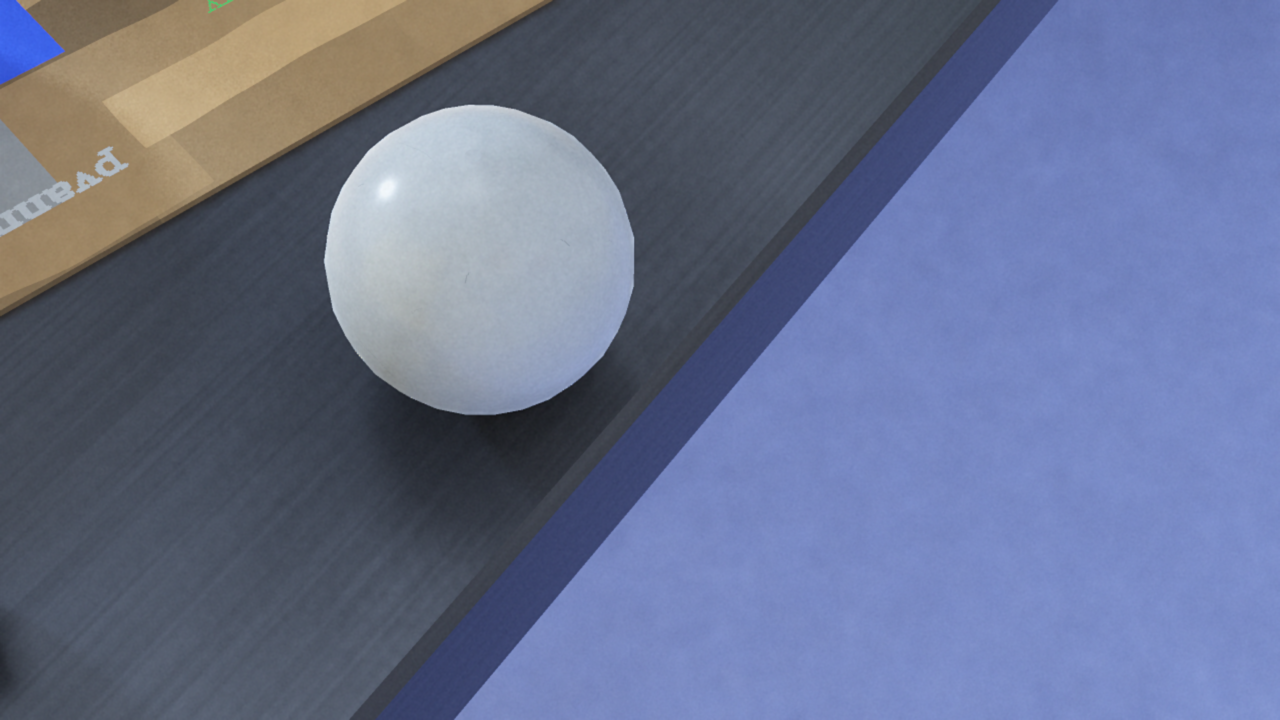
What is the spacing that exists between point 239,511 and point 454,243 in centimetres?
5.3

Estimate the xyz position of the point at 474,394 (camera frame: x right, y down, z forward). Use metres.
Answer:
(-0.022, 0.005, 0.231)

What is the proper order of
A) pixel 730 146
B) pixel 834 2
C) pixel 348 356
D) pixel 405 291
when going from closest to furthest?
pixel 405 291 < pixel 348 356 < pixel 730 146 < pixel 834 2

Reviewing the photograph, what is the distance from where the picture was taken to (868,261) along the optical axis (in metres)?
1.238

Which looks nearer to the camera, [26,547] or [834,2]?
[26,547]

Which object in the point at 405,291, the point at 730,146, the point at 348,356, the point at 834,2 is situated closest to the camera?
the point at 405,291

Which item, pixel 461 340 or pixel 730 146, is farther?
pixel 730 146

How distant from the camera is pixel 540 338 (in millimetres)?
226

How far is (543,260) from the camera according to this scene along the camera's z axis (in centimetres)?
22.2

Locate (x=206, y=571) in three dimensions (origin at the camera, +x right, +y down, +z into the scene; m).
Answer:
(-0.059, 0.029, 0.236)

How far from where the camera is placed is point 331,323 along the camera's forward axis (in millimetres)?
261

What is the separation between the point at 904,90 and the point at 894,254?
95.9 cm

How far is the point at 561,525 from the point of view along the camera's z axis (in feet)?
0.820

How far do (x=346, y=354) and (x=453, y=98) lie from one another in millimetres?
55

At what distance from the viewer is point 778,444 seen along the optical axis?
45.04 inches

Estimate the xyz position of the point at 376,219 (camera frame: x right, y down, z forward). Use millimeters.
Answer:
(-34, -18, 224)

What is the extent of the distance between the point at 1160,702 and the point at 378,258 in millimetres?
915

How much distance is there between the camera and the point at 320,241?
27.1 cm

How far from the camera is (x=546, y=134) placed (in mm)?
231

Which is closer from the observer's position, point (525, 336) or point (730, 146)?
point (525, 336)

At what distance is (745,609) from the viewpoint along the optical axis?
42.20 inches

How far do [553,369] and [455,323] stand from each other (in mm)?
16

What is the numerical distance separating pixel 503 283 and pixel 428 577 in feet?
0.144
